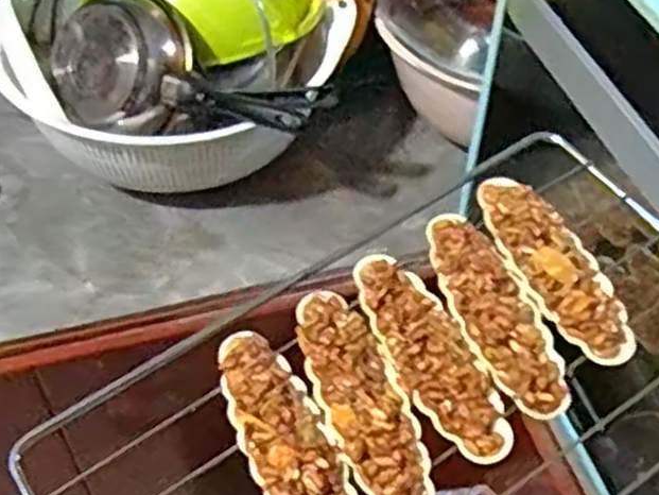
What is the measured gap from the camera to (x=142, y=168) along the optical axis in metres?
0.871

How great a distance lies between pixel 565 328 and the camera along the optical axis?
34.7cm

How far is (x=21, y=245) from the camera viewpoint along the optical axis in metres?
0.947

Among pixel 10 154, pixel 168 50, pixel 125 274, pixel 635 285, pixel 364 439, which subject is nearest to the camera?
pixel 364 439

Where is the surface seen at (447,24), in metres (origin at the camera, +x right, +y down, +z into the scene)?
(0.134, -0.252, 0.942)

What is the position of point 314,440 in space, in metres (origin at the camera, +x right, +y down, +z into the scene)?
(-0.006, 0.075, 0.316)

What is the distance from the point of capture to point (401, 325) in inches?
13.42

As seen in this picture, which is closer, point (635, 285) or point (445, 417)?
point (445, 417)

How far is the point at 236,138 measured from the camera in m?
0.854

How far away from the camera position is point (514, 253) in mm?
366

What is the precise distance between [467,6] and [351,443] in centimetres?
71.5

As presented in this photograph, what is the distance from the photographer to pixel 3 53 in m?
0.895

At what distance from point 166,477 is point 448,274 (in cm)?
99.8

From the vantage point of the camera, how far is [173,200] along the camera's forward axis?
3.168 feet

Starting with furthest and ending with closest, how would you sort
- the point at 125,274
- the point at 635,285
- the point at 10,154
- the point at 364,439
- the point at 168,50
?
the point at 10,154, the point at 125,274, the point at 168,50, the point at 635,285, the point at 364,439

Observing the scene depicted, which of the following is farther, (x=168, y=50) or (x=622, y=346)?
(x=168, y=50)

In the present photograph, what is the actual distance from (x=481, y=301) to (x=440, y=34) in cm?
65.7

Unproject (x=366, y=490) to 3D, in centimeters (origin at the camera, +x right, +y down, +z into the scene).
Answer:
(1.4, 9.3, 31.0)

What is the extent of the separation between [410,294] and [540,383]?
67 mm

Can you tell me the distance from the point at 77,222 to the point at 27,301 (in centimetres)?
12.5

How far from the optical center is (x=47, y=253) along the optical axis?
0.937 meters

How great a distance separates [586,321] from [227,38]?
612 millimetres

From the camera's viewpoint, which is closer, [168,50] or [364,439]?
[364,439]
